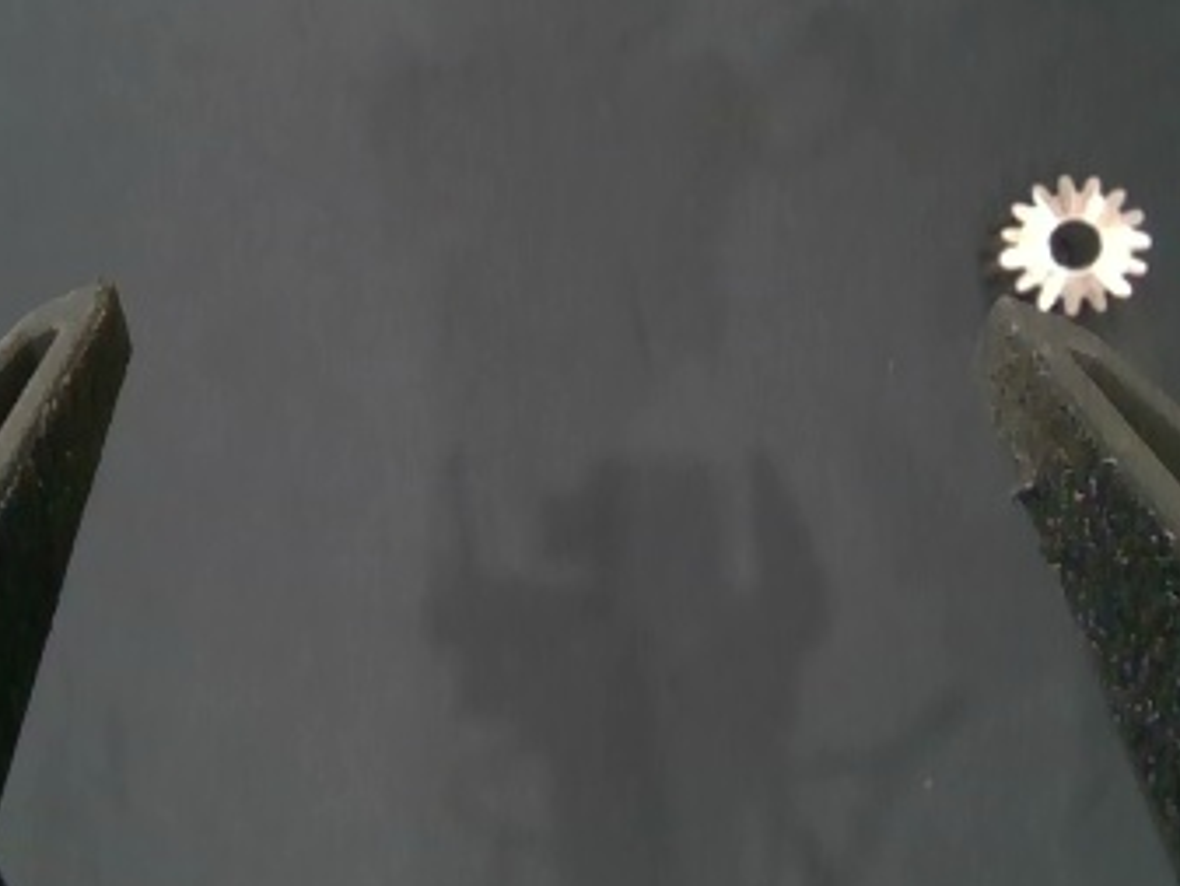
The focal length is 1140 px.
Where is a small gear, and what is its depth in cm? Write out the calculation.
Pixel: (1076, 239)
Edges: (1002, 235), (1137, 254)
Span in pixels = √((1137 − 1002)² + (254 − 235)²) = 136 px
Real span ≈ 3.9 cm
Depth = focal length × real span ÷ span in pixels = 1140 × 3.9 ÷ 136 = 32.7 cm
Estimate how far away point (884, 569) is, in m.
0.370
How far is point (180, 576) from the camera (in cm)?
40.9
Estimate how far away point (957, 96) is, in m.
0.375
